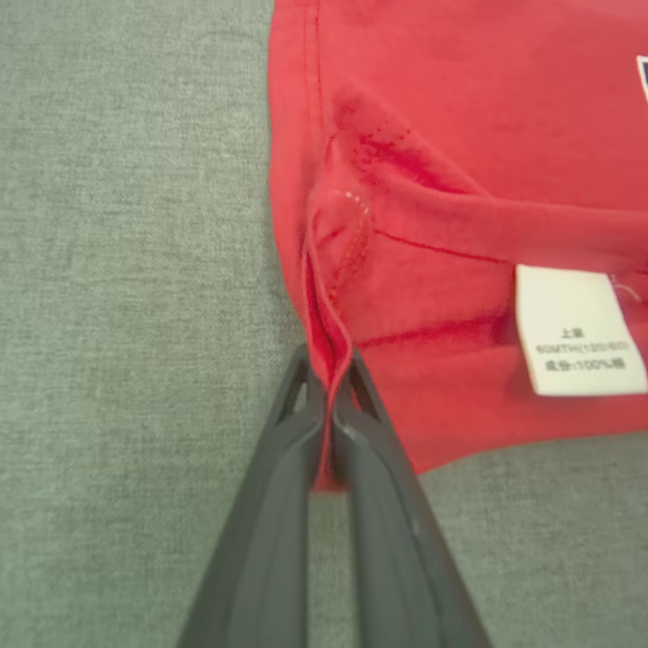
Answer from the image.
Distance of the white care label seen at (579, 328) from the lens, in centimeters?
about 10.9 cm
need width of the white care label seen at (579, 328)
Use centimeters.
about 2.8 cm
